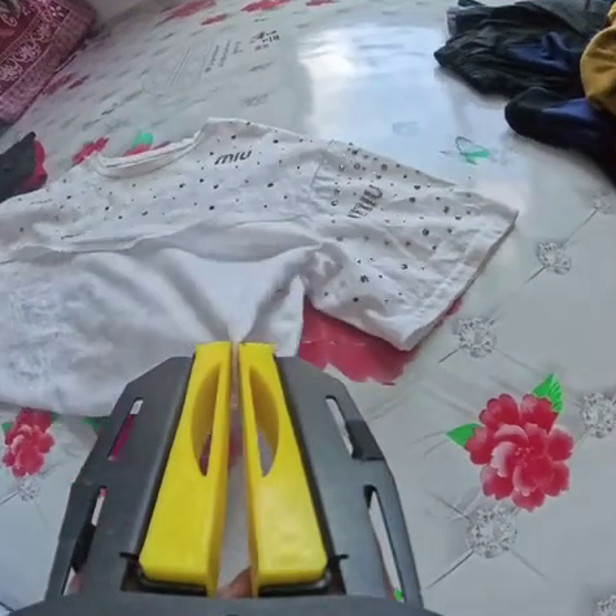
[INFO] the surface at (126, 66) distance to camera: 772 millimeters
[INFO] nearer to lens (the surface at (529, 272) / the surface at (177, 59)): The surface at (529, 272)
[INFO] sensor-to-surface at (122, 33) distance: 1039 millimeters
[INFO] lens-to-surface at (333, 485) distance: 71 millimeters
